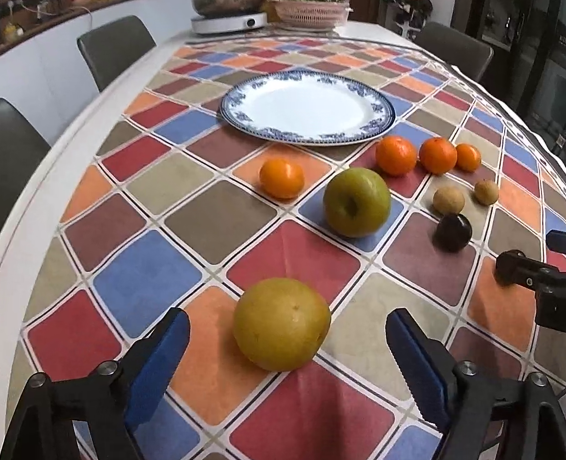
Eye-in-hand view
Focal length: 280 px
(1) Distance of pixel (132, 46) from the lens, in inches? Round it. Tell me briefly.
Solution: 28 in or so.
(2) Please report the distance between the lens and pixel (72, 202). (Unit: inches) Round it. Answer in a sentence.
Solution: It's about 9 in away.
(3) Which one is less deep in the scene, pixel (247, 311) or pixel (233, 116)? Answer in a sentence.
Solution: Pixel (247, 311) is nearer the lens.
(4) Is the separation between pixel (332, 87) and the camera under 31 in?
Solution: yes
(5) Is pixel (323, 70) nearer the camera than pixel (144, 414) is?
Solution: no
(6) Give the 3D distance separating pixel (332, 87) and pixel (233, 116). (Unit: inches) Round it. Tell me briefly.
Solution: Just about 7 in.
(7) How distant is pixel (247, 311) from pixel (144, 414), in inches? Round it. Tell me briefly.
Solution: Just about 3 in.
